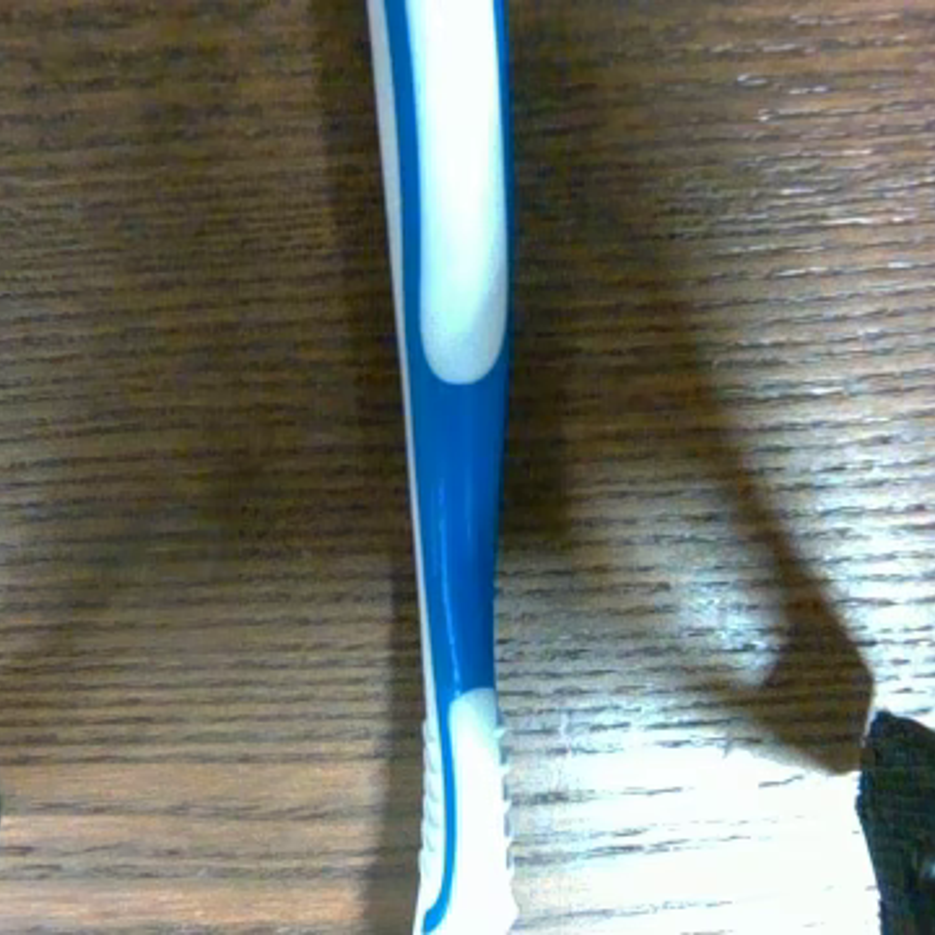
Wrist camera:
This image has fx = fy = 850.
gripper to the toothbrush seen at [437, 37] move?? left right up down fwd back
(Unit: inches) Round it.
Head 0 in right, 3 in up and 0 in back.
